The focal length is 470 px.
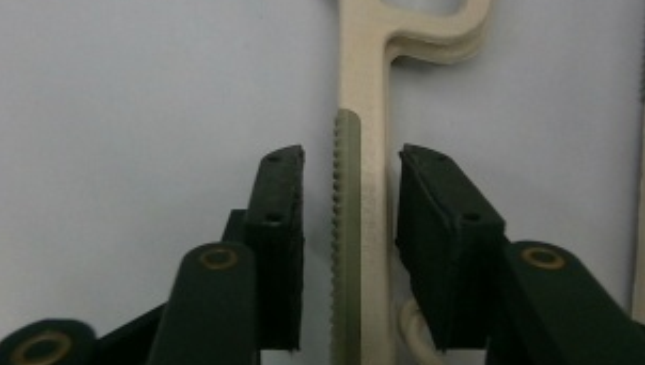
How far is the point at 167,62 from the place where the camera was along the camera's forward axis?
0.13 m

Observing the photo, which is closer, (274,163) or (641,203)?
(274,163)

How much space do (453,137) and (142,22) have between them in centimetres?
9.5

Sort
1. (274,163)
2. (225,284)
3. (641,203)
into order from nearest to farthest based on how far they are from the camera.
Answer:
(225,284) < (274,163) < (641,203)

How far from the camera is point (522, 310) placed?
6.2cm

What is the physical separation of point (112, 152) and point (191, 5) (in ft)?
0.16

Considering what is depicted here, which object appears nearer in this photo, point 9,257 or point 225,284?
point 225,284

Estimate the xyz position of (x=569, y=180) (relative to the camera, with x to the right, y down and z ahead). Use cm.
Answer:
(6.2, -0.1, 11.7)

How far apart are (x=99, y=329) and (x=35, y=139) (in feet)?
0.18

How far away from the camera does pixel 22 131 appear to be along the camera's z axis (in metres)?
0.13

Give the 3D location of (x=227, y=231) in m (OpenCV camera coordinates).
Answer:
(-0.017, 0.009, 0.085)

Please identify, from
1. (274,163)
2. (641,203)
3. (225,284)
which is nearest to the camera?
(225,284)

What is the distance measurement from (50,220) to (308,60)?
0.267ft

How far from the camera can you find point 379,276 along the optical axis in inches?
3.72

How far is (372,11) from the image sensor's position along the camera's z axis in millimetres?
121

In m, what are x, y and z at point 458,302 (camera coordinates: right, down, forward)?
(0.021, 0.018, 0.074)

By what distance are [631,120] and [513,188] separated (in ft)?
0.12

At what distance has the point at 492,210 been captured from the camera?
0.238 ft

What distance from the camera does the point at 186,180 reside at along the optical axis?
12.2cm

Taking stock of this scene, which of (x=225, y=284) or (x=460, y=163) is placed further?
(x=460, y=163)

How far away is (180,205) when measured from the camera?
121 millimetres

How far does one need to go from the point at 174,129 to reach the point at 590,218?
0.357ft

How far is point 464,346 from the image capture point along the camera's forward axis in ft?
0.25
